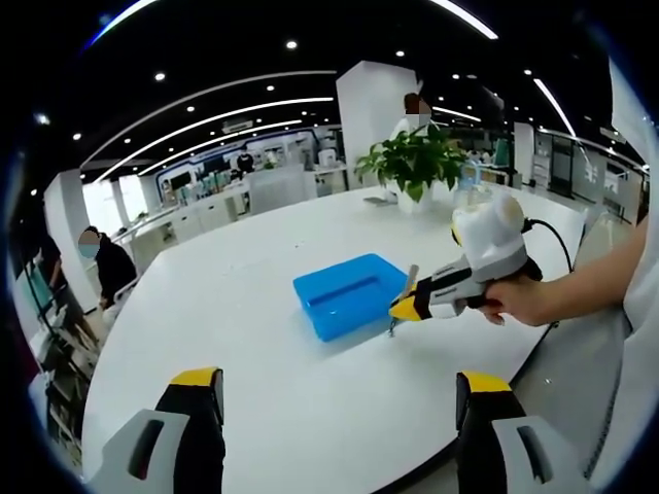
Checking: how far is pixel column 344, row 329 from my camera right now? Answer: Somewhere near 32.0 cm.
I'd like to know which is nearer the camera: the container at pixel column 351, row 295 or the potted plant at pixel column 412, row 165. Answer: the container
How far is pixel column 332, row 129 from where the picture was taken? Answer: It's about 453.2 cm away.
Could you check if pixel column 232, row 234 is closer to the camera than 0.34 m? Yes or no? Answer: no
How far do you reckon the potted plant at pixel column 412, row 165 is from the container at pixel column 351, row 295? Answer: Roughly 44.4 cm.
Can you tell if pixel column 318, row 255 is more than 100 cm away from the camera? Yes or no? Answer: no
